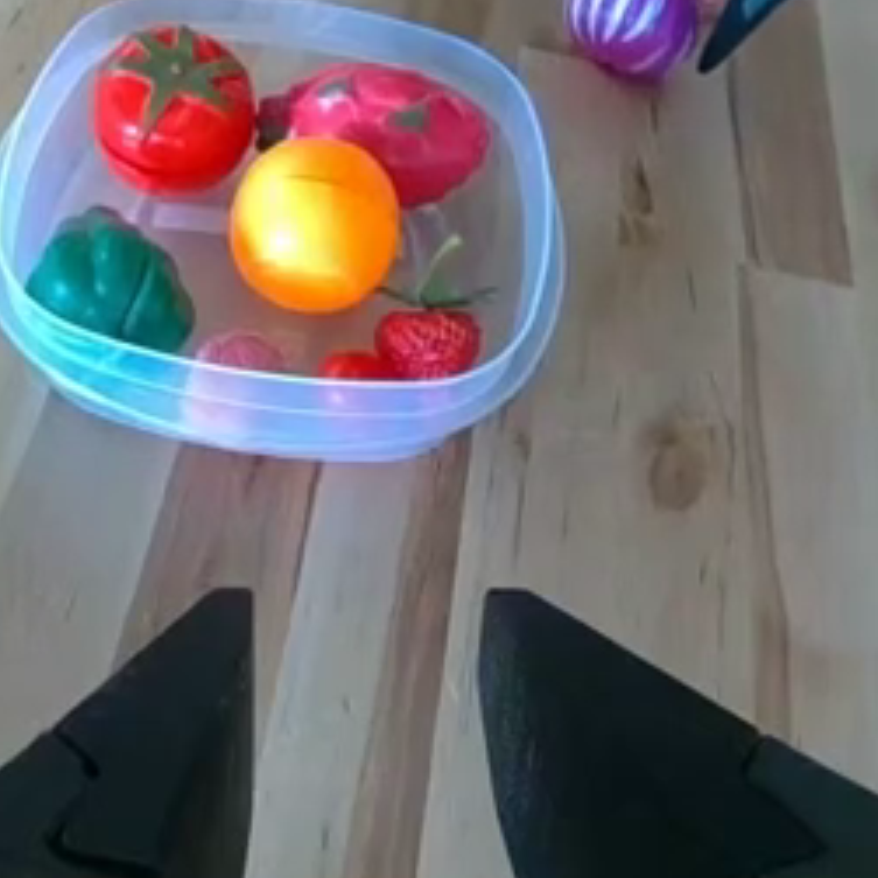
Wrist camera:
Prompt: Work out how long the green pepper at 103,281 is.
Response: Approx. 1.8 inches.

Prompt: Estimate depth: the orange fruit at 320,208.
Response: Approx. 12.9 inches.

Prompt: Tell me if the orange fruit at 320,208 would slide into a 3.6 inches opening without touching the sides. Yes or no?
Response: Yes.

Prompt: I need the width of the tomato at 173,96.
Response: Approx. 2.0 inches.

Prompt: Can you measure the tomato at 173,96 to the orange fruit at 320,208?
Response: Approx. 2.5 inches.

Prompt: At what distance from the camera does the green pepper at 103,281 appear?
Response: Approx. 12.4 inches.

